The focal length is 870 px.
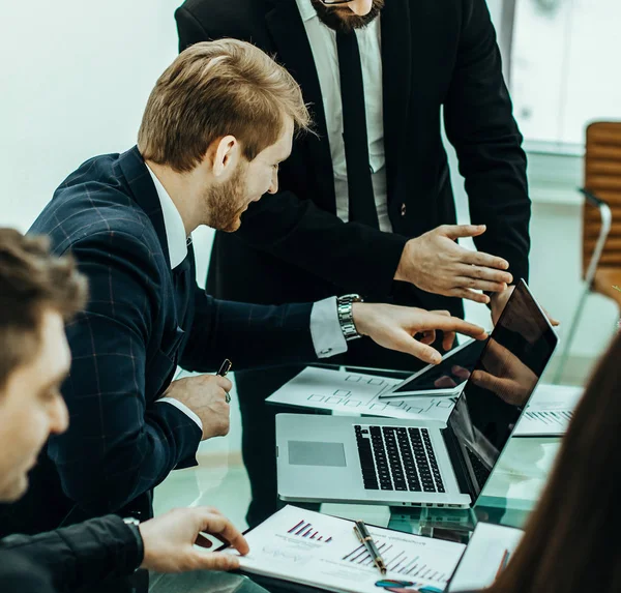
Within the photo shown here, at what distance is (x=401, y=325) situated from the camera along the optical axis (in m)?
1.69

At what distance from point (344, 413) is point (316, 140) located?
65 centimetres

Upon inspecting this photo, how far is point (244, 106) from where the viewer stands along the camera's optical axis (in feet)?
4.67

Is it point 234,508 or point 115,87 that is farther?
point 115,87

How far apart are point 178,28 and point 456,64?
638 millimetres

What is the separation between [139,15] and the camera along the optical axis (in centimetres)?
258

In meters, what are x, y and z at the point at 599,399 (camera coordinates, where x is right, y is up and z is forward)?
(0.20, -0.07, 0.61)

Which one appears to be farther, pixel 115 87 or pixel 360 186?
pixel 115 87

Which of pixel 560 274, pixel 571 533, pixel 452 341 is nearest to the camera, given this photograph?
pixel 571 533

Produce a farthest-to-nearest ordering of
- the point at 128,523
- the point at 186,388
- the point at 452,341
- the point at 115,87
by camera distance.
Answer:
the point at 115,87 > the point at 452,341 > the point at 186,388 > the point at 128,523

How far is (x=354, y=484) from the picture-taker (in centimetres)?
128

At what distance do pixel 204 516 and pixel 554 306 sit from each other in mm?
2794

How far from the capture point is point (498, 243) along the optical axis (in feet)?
6.42

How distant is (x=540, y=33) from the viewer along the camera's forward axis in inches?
132

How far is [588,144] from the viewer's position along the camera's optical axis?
3.00 meters

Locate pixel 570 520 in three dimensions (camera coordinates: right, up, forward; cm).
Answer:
(18, -16, 60)

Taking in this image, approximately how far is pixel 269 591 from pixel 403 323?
0.77m

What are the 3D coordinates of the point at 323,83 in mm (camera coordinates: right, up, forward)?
(29, 470, 1908)

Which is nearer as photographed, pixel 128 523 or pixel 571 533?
pixel 571 533

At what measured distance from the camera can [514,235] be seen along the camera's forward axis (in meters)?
1.95

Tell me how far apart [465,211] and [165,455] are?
7.75 ft

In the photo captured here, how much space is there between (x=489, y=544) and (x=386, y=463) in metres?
0.30

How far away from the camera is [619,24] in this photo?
11.1ft
